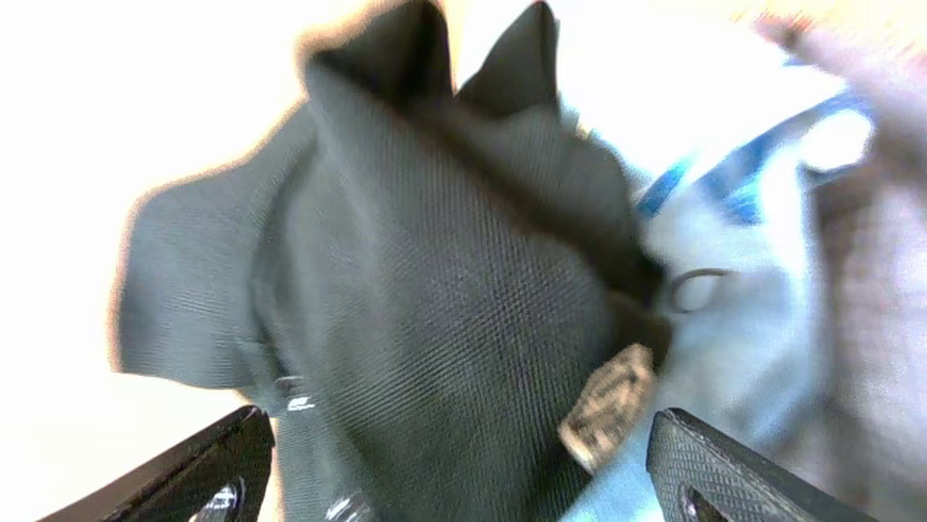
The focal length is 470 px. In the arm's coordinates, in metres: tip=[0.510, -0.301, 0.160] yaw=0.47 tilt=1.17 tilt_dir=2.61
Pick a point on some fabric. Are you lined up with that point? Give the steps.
Fabric: at (403, 266)
Where the gripper would land if lowered vertically: (490, 434)
Error right in the image ≈ -0.005 m
Error up in the image ≈ 0.036 m
Image right, in the arm's axes = (cos(yaw), sin(yaw)) = (cos(0.47), sin(0.47)) = (0.892, 0.453)
Image up, in the arm's axes = (-sin(yaw), cos(yaw)) = (-0.453, 0.892)
Move = error right × image right + error up × image up = -0.005 × (0.892, 0.453) + 0.036 × (-0.453, 0.892) = (-0.021, 0.030) m
Goal = tip + move = (0.510, -0.301) + (-0.021, 0.030) = (0.489, -0.271) m
Distance to move = √((-0.021)² + 0.030²) = 0.037 m
Lined up (within 0.02 m)? 0.037 ≥ 0.02, so no
